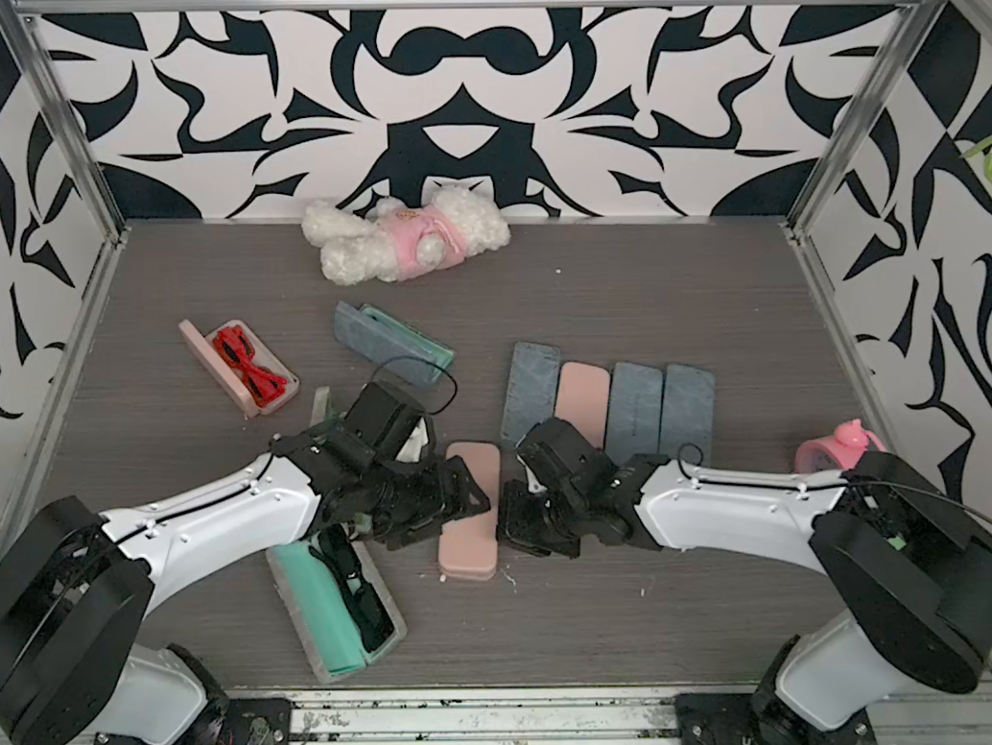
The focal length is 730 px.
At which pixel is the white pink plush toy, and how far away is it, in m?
(393, 240), 1.078 m
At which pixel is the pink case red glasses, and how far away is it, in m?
(259, 382), 1.017 m
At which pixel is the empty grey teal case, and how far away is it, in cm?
(399, 347), 97.4 cm
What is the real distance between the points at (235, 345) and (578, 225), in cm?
60.8
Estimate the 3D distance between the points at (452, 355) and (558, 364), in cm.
15.0
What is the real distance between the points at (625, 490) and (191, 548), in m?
0.387
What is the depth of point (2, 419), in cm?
96.1
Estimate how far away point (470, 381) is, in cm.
102.1
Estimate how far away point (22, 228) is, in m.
1.015
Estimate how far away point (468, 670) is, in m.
0.801
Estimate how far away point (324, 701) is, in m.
0.782
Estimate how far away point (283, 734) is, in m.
0.747
